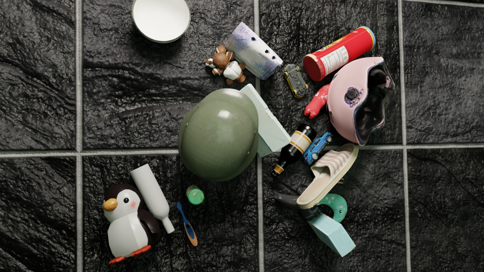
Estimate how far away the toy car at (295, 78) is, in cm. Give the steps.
Endpoints: (288, 64), (303, 96)
Real span ≈ 10.9 cm
Apparent span = √((303 - 288)² + (96 - 64)²) = 35 px
Focal length ≈ 350 px
Depth = focal length × real span / apparent span = 350 × 10.9 / 35 = 109.0 cm
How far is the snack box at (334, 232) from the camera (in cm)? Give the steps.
Endpoints: (319, 214), (347, 254)
Real span ≈ 13.8 cm
Apparent span = √((347 - 319)² + (254 - 214)²) = 49 px
Depth = focal length × real span / apparent span = 350 × 13.8 / 49 = 98.6 cm
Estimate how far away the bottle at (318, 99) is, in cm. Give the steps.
Endpoints: (330, 83), (306, 115)
Real span ≈ 12.3 cm
Apparent span = √((330 - 306)² + (115 - 83)²) = 40 px
Depth = focal length × real span / apparent span = 350 × 12.3 / 40 = 107.6 cm
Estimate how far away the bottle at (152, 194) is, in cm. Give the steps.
Endpoints: (138, 167), (172, 232)
Real span ≈ 19.9 cm
Apparent span = √((172 - 138)² + (232 - 167)²) = 73 px
Depth = focal length × real span / apparent span = 350 × 19.9 / 73 = 95.4 cm
